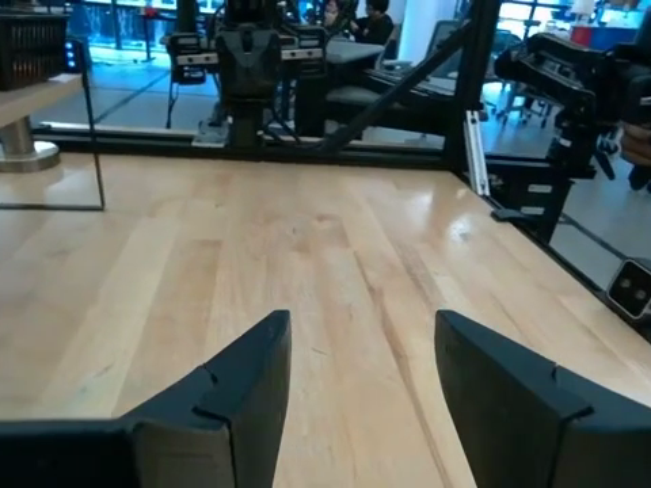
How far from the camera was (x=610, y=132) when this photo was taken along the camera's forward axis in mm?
777

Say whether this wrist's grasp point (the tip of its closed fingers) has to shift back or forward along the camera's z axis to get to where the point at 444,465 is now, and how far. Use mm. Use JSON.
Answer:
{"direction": "forward", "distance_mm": 144}

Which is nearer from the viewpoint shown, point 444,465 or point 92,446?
point 92,446

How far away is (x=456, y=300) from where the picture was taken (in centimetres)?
41.0

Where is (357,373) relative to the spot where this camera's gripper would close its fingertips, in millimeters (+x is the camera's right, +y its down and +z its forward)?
(14, 72, 203)

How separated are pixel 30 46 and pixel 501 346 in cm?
44.1

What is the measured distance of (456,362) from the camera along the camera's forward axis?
0.301 feet

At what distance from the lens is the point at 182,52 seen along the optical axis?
516 mm

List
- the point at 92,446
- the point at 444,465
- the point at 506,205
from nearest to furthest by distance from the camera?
1. the point at 92,446
2. the point at 444,465
3. the point at 506,205

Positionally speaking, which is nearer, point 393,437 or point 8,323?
point 393,437

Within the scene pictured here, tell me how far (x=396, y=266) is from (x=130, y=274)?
0.257 metres

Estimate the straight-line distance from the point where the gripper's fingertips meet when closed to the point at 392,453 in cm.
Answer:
18.3

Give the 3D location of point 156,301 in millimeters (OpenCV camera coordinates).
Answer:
(-141, 48, 364)

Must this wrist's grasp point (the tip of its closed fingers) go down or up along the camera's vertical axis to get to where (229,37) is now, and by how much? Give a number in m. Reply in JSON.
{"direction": "up", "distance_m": 0.251}

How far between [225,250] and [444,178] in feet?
1.407

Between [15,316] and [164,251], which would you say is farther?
[164,251]

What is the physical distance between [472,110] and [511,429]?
0.745 meters

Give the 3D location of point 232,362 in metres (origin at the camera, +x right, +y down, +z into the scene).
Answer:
(-0.016, 0.021, 0.076)

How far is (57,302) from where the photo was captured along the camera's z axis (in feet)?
1.147

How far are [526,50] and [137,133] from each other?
29.62 inches

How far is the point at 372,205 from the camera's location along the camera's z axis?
0.597 m

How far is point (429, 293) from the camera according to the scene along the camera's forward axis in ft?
1.360

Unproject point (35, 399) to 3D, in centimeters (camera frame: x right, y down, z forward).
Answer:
(-17.9, 9.6, 26.5)

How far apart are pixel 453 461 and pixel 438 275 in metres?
0.215

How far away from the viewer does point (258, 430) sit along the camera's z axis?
73 mm

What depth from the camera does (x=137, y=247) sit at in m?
0.438

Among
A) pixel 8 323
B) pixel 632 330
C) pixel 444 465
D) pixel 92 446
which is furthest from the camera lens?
pixel 632 330
